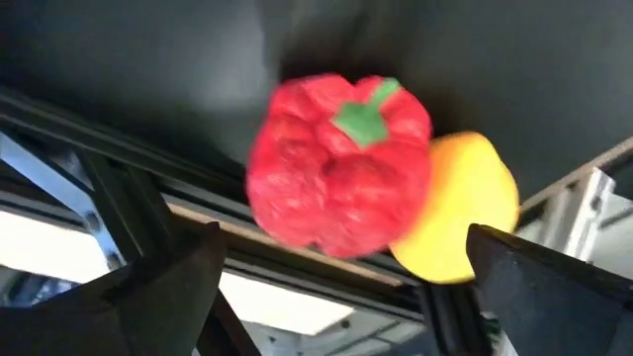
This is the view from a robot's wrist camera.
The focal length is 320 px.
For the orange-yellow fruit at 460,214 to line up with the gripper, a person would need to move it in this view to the left.
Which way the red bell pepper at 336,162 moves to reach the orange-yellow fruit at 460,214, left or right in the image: right.
